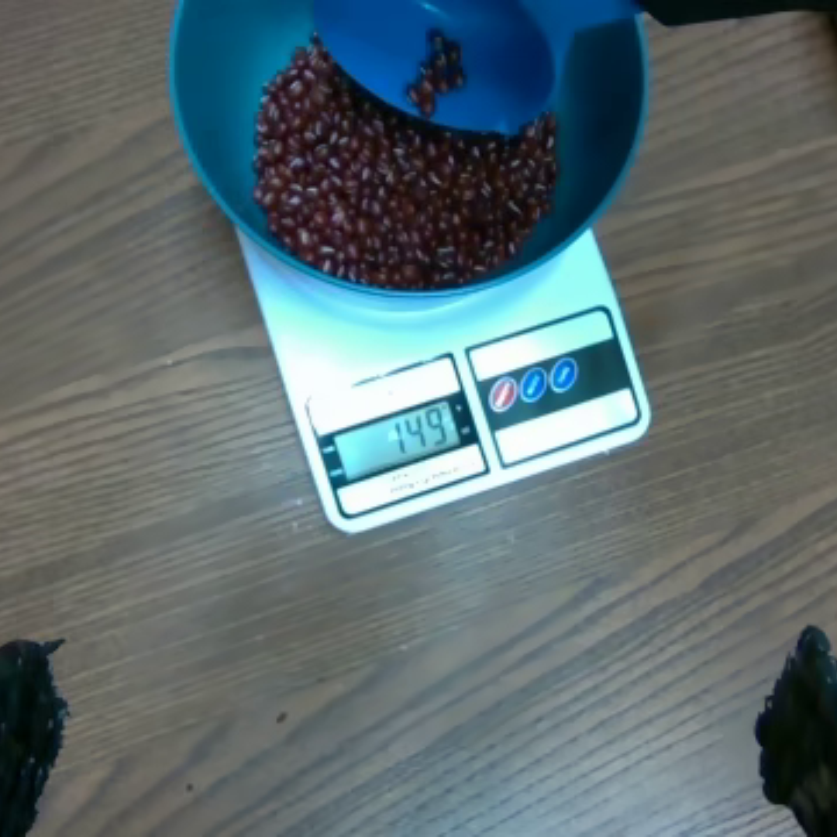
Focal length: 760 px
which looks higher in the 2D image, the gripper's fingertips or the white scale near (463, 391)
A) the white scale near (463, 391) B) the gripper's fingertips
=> A) the white scale near (463, 391)
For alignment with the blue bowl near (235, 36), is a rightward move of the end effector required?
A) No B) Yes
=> A) No
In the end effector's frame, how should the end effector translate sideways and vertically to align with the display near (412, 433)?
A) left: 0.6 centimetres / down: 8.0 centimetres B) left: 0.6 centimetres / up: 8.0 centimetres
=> A) left: 0.6 centimetres / down: 8.0 centimetres
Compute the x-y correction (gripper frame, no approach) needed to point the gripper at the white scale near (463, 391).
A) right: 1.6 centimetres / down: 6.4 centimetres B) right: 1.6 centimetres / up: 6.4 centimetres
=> A) right: 1.6 centimetres / down: 6.4 centimetres
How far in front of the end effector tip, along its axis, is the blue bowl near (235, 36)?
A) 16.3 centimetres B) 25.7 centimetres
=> B) 25.7 centimetres
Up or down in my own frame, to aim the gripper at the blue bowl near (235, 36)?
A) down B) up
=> B) up
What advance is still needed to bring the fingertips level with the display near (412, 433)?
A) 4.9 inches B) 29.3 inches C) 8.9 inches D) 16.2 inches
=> C) 8.9 inches
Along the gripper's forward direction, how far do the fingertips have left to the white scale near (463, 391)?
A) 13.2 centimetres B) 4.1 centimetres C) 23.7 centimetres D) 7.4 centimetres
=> C) 23.7 centimetres
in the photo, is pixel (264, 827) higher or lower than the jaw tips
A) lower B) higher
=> A) lower
